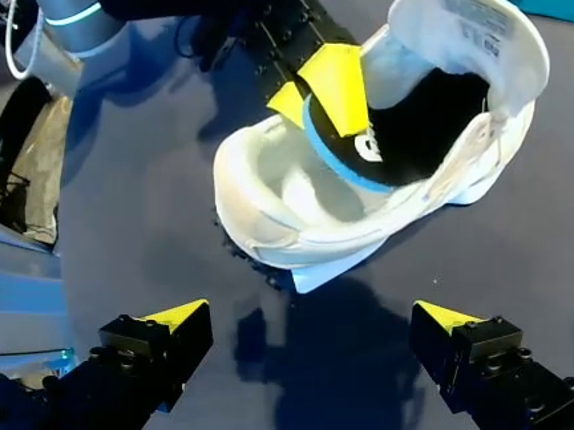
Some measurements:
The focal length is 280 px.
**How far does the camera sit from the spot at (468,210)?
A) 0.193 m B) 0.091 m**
A

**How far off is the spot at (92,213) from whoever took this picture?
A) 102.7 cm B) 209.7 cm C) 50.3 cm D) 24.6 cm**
D

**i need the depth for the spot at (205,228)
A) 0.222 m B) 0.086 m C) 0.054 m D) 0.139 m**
A

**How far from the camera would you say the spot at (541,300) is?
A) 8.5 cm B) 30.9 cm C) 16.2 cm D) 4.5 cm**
C

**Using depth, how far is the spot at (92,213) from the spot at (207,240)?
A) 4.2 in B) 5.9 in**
B

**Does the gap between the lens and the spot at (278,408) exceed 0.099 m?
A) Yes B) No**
A

